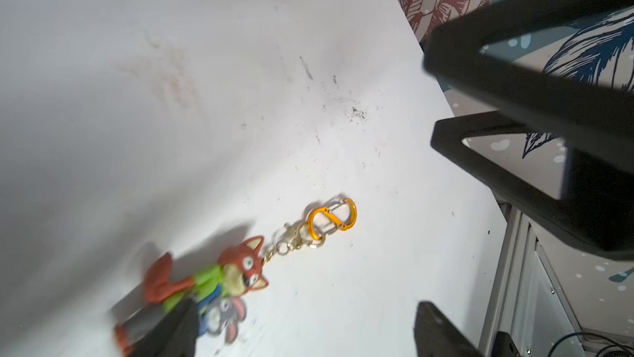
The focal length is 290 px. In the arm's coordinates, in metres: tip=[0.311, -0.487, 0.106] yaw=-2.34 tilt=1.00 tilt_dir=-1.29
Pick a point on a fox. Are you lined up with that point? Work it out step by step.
Fox: at (233, 275)
Where the gripper would land if lowered vertically: (220, 293)
Offset right in the picture ≈ 0.005 m
Offset up in the picture ≈ 0.008 m
Picture right, in the arm's axes = (cos(yaw), sin(yaw)) = (cos(-2.34), sin(-2.34)) = (-0.696, -0.718)
Picture up, in the arm's axes = (-sin(yaw), cos(yaw)) = (0.718, -0.696)
Move = offset right × picture right + offset up × picture up = 0.005 × (-0.696, -0.718) + 0.008 × (0.718, -0.696) = (0.002, -0.009) m
New position = tip + move = (0.311, -0.487) + (0.002, -0.009) = (0.313, -0.496) m
Distance to move = √(0.002² + (-0.009)²) = 0.009 m
Lined up (within 0.02 m)? 0.009 < 0.02, so yes
